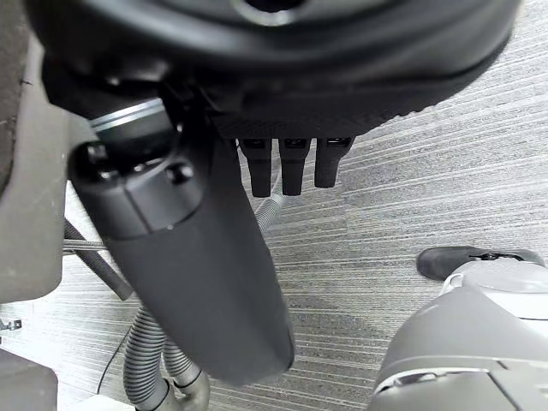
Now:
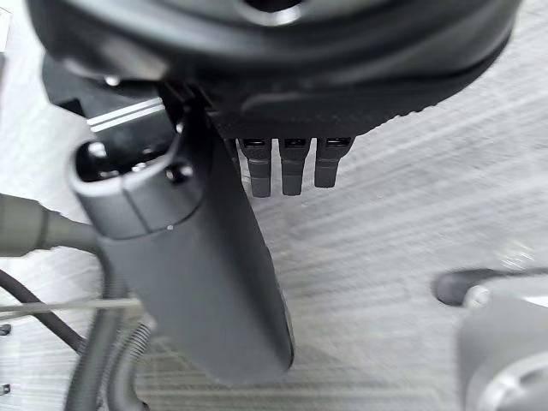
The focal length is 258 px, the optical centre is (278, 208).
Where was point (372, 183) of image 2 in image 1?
[454, 150]
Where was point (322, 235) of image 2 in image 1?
[383, 202]
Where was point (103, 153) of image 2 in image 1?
on the gripper
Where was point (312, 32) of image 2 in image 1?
on the gripper
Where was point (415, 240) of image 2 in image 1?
[497, 217]
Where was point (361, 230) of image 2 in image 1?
[432, 201]
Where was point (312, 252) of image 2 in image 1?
[368, 219]
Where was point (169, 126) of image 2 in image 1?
on the gripper
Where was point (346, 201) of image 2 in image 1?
[418, 167]
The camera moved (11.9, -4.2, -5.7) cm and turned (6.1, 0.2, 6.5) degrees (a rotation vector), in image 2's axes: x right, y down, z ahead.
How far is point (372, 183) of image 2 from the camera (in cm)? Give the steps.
Same point in image 1: (454, 150)
Lens distortion: small
Corrected for the turn = (454, 150) rotated by (-6.1, -0.2, -6.5) degrees = (443, 159)
Parallax in x = 443 - 372 = 71 px
Pixels from centre = 443 - 278 = 165 px
Depth = (focal length * move right - pixels from centre * move ahead) / parallax = (258 * 11.9 - 165 * (-5.7)) / 71 = (3070.2 - (-940.5)) / 71 = 4010.7 / 71 = 56.5 cm
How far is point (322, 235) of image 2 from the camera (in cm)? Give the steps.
Same point in image 1: (383, 202)
Lens distortion: small
Corrected for the turn = (383, 202) rotated by (-6.1, -0.2, -6.5) degrees = (382, 218)
Parallax in x = 382 - 322 = 60 px
Pixels from centre = 382 - 278 = 104 px
Depth = (focal length * move right - pixels from centre * move ahead) / parallax = (258 * 11.9 - 104 * (-5.7)) / 60 = (3070.2 - (-592.8)) / 60 = 3663 / 60 = 61.0 cm
